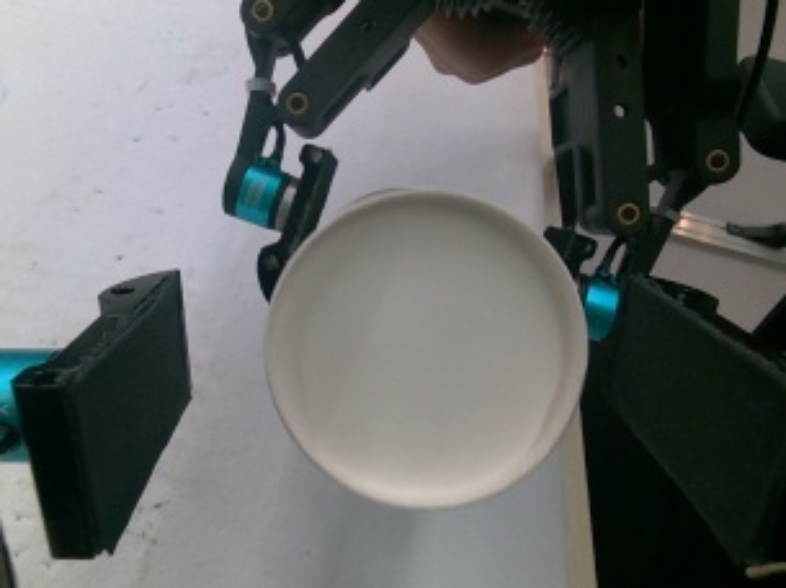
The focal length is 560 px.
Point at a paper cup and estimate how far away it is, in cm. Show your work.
Location: (426, 341)
Opposite edges: (266, 349), (586, 349)
Size in pixels = 586 − 266 = 320 px
Actual size ≈ 5.6 cm
Distance from the camera = focal length × actual size ÷ size in pixels = 560 × 5.6 ÷ 320 = 9.8 cm
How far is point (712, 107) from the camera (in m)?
0.12
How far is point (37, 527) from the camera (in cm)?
18.1
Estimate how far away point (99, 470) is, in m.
0.07
